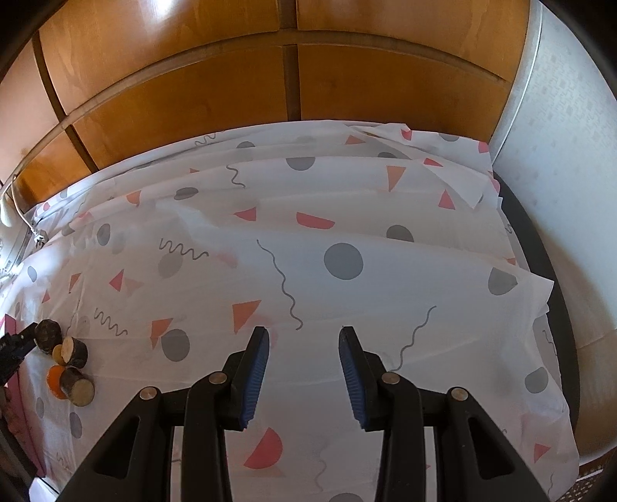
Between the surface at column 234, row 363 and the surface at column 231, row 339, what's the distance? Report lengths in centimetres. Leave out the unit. 10.2
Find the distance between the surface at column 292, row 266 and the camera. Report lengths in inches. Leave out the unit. 7.9
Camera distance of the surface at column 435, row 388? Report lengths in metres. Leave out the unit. 0.153
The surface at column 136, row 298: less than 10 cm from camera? No
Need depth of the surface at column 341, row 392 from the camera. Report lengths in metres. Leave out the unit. 0.160
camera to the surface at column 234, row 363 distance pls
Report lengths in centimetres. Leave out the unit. 8.8
